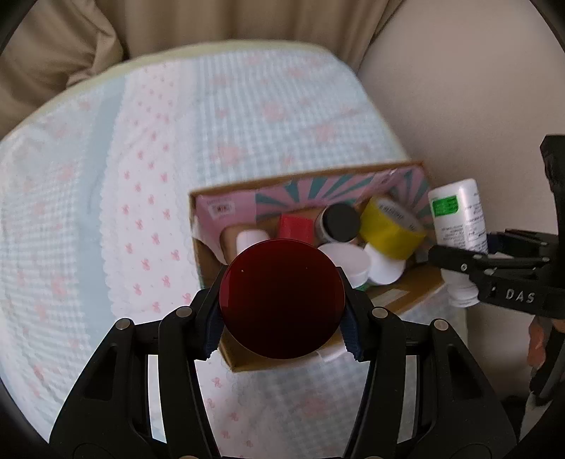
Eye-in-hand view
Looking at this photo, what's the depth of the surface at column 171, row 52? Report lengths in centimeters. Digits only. 41.3
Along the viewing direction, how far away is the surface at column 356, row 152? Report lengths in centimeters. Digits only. 35.7
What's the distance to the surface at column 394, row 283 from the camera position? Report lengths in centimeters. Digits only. 26.1
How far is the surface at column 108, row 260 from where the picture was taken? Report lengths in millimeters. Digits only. 235
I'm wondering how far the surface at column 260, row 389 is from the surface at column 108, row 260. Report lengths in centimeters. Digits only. 27.2
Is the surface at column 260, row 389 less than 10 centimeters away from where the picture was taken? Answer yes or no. No
